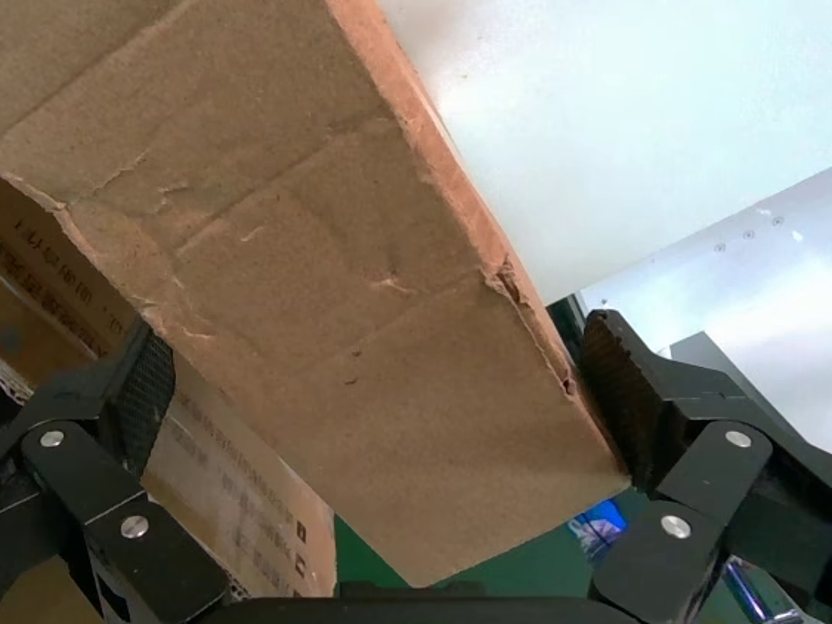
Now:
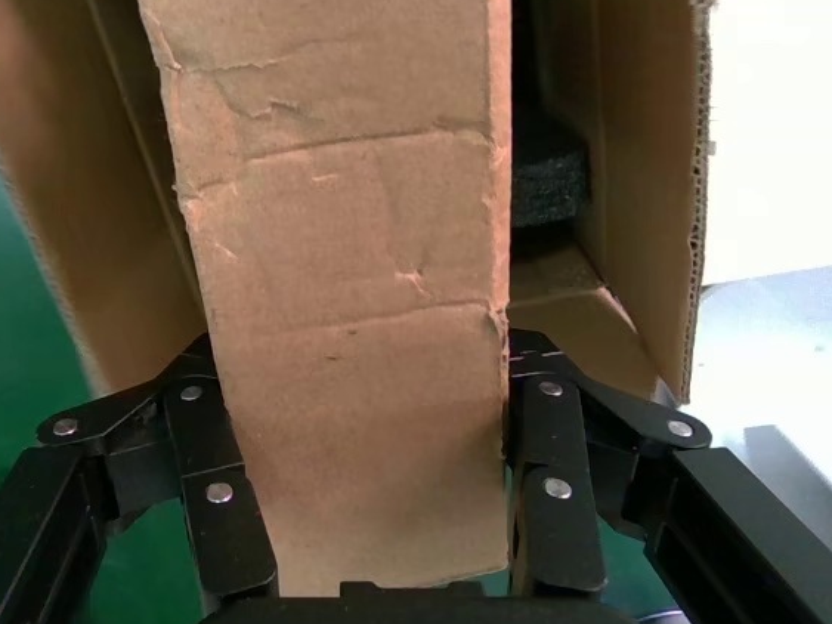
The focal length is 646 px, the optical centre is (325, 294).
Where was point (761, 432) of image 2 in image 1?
[689, 342]
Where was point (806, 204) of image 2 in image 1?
[536, 233]
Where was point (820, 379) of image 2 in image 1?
[732, 273]
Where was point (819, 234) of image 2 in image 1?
[567, 255]
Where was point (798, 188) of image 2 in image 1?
[518, 220]
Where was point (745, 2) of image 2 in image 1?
hidden
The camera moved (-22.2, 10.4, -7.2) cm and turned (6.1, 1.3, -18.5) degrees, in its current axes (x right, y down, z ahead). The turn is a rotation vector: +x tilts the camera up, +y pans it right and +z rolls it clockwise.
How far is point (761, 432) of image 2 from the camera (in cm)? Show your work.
In image 1: (689, 342)
Lens distortion: small
Corrected for the turn = (689, 342) rotated by (-6.1, -1.3, 18.5) degrees = (633, 523)
Disparity in x = 633 - 761 = -128 px
Pixels from centre = 633 - 325 = 308 px
Depth = (focal length * move right - pixels from centre * move ahead) / disparity = (646 * (-22.2) - 308 * (-7.2)) / (-128) = (-14341.2 - (-2217.6)) / (-128) = -12123.6 / (-128) = 94.7 cm
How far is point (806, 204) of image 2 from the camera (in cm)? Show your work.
In image 1: (536, 233)
Lens distortion: small
Corrected for the turn = (536, 233) rotated by (-6.1, -1.3, 18.5) degrees = (518, 368)
Disparity in x = 518 - 806 = -288 px
Pixels from centre = 518 - 325 = 193 px
Depth = (focal length * move right - pixels from centre * move ahead) / disparity = (646 * (-22.2) - 193 * (-7.2)) / (-288) = (-14341.2 - (-1389.6)) / (-288) = -12951.6 / (-288) = 45.0 cm
